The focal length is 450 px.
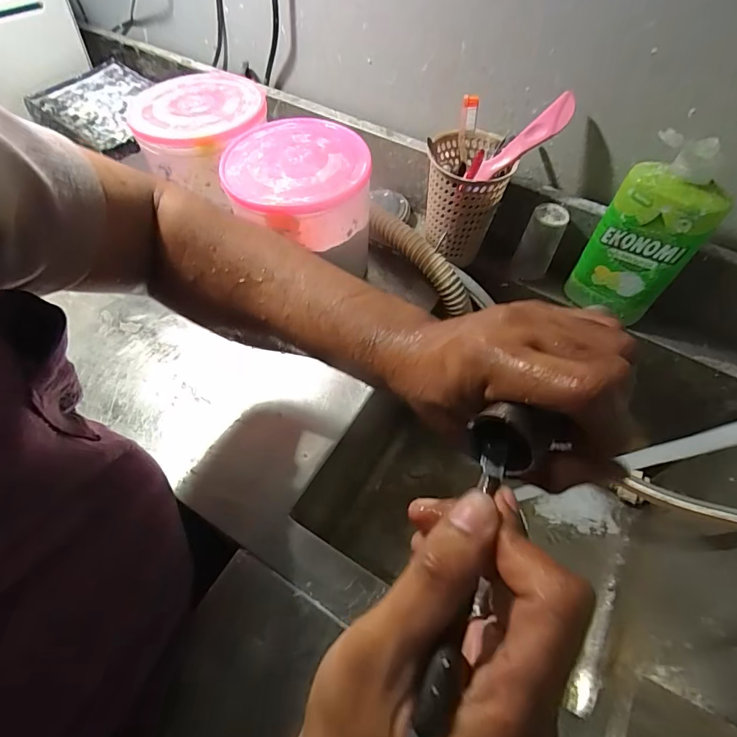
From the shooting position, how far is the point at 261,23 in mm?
630

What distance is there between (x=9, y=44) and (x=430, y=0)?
0.580m

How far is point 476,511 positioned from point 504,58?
21.29 inches

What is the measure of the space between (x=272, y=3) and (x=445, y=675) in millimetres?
770

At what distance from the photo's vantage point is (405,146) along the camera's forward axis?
0.604 metres

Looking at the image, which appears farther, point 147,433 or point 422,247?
point 422,247

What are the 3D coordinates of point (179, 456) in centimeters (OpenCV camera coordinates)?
(-19.6, 9.0, 46.2)

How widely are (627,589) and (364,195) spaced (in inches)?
26.12

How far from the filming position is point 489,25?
48.2cm

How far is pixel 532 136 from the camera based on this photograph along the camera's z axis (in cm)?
48.5

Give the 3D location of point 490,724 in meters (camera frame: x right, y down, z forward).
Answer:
(0.036, 0.106, 0.137)

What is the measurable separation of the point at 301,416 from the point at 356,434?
0.288 meters

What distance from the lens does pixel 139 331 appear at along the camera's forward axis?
0.546 m

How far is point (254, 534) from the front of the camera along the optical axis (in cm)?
41.9

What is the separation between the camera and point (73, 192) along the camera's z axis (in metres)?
0.251

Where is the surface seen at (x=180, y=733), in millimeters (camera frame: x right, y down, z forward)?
(-145, 279, 350)

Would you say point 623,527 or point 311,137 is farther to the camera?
point 623,527

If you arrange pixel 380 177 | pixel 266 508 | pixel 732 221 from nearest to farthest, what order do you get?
pixel 266 508 → pixel 732 221 → pixel 380 177

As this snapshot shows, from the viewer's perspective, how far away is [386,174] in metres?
0.638

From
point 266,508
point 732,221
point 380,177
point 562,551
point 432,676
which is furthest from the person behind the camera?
point 562,551

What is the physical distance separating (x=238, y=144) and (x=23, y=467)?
16.08 inches

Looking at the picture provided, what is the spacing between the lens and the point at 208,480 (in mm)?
441

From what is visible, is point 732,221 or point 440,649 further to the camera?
point 732,221
